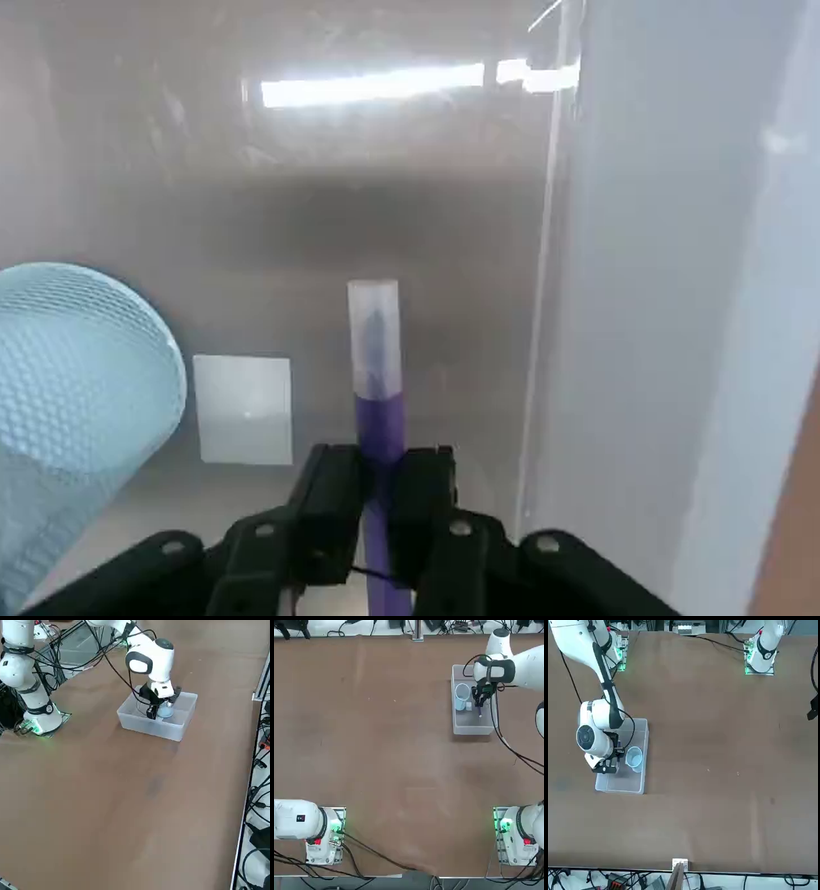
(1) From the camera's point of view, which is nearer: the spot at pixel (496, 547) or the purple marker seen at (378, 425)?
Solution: spot at pixel (496, 547)
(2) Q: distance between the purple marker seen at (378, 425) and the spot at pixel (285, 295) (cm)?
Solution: 6.7
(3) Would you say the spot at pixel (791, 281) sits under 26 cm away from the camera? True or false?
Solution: true
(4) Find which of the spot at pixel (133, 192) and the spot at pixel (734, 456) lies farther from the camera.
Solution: spot at pixel (734, 456)
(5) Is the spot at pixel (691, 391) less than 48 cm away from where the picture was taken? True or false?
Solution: true
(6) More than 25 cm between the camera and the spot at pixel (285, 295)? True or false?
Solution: false
